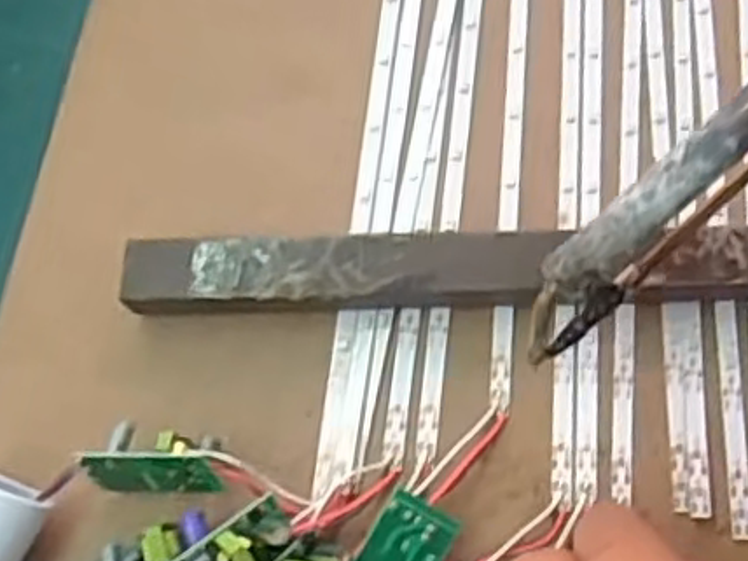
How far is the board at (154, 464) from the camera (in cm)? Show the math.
Opposite edges: (77, 464), (224, 465)
True size ≈ 4.1 cm
Size in the image = √((224 - 77)² + (465 - 464)²) = 147 px
Focal length ≈ 1020 px
Distance from the camera = focal length · true size / size in the image = 1020 · 4.1 / 147 = 28.4 cm
